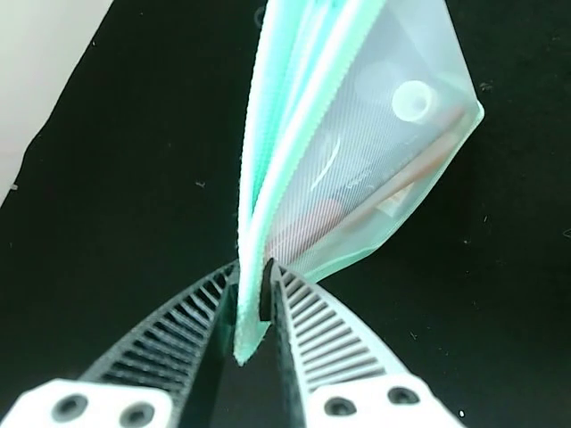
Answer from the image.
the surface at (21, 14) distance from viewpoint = 0.37m
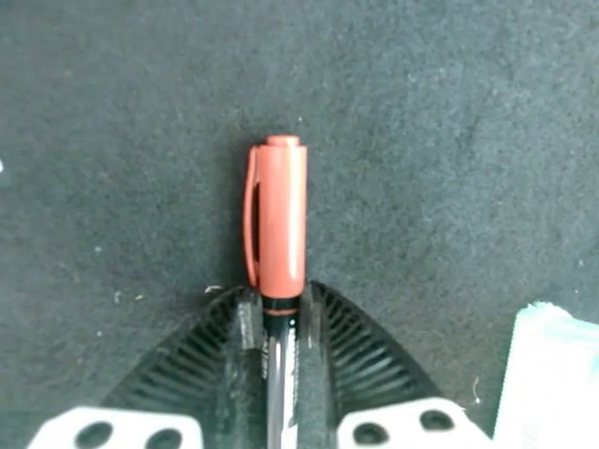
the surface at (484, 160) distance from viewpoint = 0.14m
